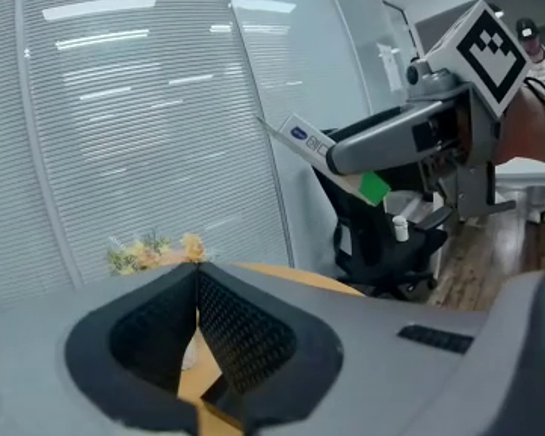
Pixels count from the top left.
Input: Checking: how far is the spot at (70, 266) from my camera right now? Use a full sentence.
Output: Measured from the camera, the spot at (70, 266) is 69.9 centimeters away.
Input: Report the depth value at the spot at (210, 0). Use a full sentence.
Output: Along the camera's viewing axis, the spot at (210, 0) is 79.8 centimeters out.
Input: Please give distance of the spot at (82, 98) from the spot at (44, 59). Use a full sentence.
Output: The distance separating the spot at (82, 98) and the spot at (44, 59) is roughly 24.7 centimeters.
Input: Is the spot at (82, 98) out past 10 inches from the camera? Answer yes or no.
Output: yes
